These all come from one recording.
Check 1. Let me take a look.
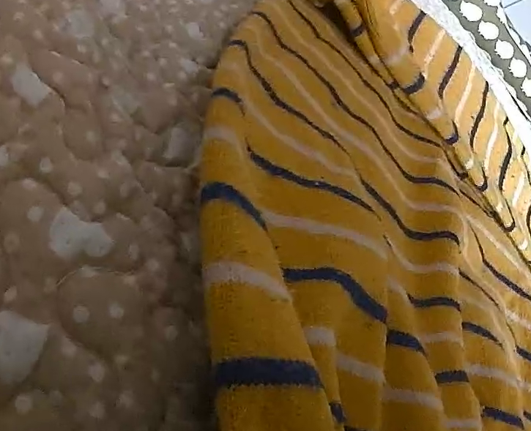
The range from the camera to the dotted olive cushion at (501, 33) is twenty-nine inches.
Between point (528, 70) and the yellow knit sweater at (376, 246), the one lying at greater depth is point (528, 70).
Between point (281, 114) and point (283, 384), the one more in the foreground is point (283, 384).
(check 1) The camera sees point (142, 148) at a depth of five inches.
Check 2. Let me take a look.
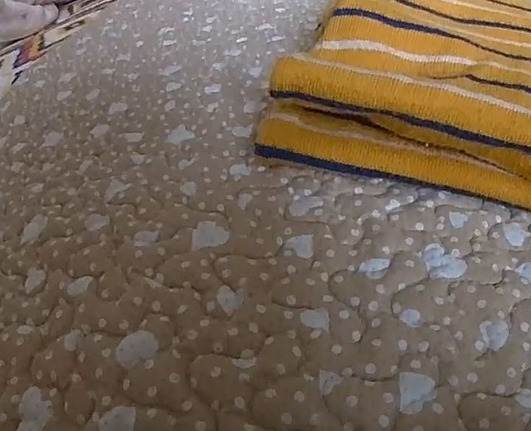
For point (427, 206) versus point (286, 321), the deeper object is point (427, 206).
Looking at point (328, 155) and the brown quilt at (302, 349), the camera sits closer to the brown quilt at (302, 349).
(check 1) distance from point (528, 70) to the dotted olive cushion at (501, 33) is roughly four inches
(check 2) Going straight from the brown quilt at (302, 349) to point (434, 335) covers two inches.
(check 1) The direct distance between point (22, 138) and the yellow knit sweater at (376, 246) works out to five inches.
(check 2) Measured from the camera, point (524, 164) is seven inches away.
